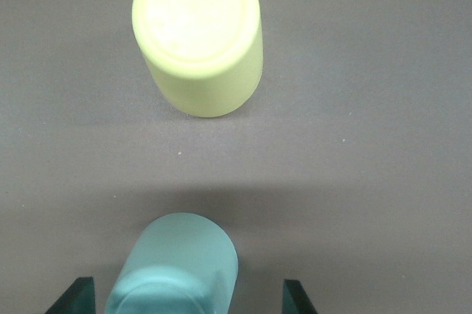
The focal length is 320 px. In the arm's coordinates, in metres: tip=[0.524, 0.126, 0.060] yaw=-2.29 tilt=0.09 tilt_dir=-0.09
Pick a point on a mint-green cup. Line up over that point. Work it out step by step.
Mint-green cup: at (169, 303)
Spot straight below the gripper: (192, 287)
Error right in the picture ≈ -0.008 m
Error up in the picture ≈ 0.003 m
Picture right, in the arm's axes = (cos(yaw), sin(yaw)) = (cos(-2.29), sin(-2.29)) = (-0.659, -0.752)
Picture up, in the arm's axes = (-sin(yaw), cos(yaw)) = (0.752, -0.659)
Move = error right · picture right + error up · picture up = -0.008 · (-0.659, -0.752) + 0.003 · (0.752, -0.659) = (0.008, 0.004) m
Goal = tip + move = (0.524, 0.126) + (0.008, 0.004) = (0.532, 0.130) m
Distance to move = √(0.008² + 0.004²) = 0.009 m
Already lined up (within 0.02 m)? 0.009 < 0.02, so yes
